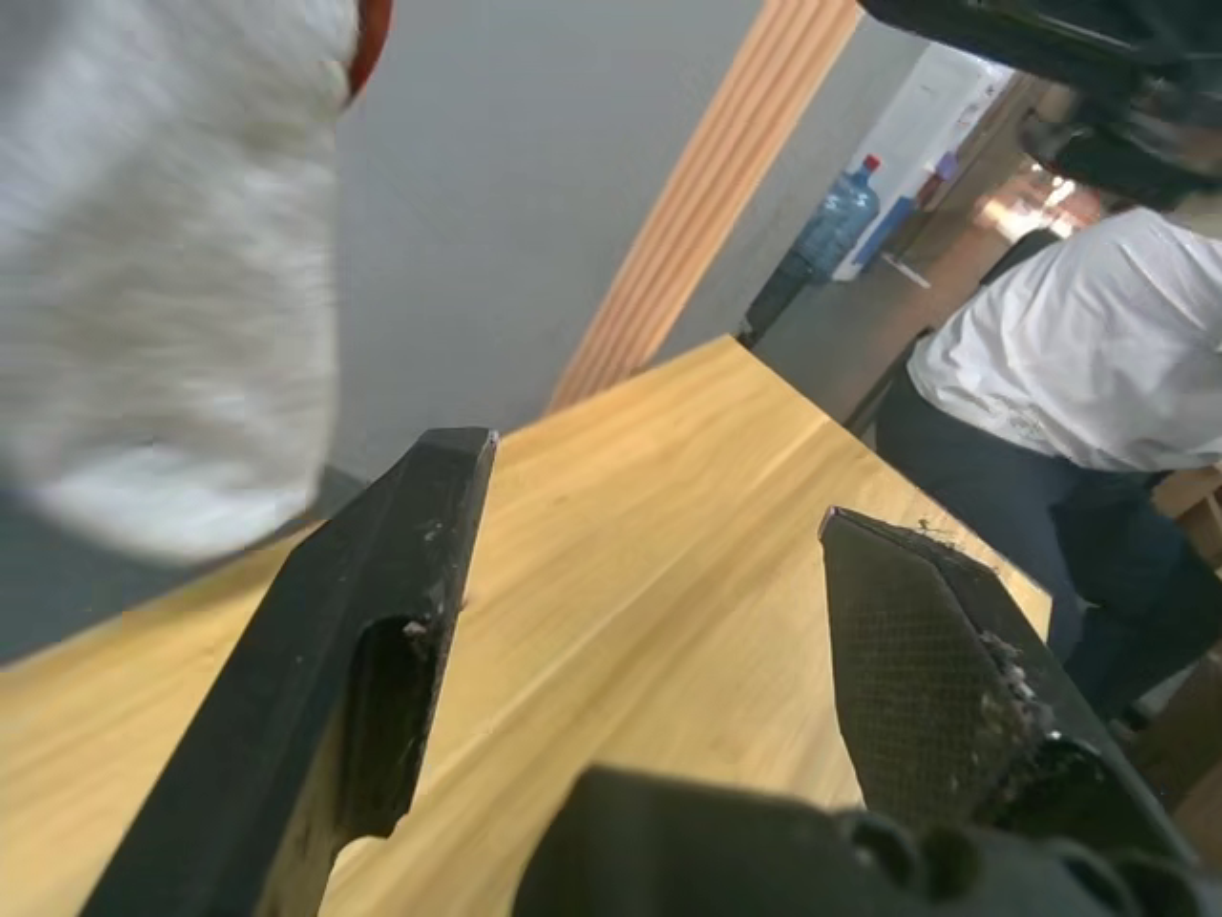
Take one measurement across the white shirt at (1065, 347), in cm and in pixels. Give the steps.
Actual size ≈ 26.4 cm
Opposite edges: (1065, 241), (1065, 457)
Size in the image = 457 − 241 = 216 px
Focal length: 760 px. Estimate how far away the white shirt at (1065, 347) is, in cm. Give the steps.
Distance from the camera = focal length × actual size ÷ size in the image = 760 × 26.4 ÷ 216 = 92.9 cm
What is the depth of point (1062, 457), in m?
0.95
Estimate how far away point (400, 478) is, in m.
0.08
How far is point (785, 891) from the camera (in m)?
0.04
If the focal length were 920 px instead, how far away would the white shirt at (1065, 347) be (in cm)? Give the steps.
Distance from the camera = focal length × actual size ÷ size in the image = 920 × 26.4 ÷ 216 = 112.4 cm
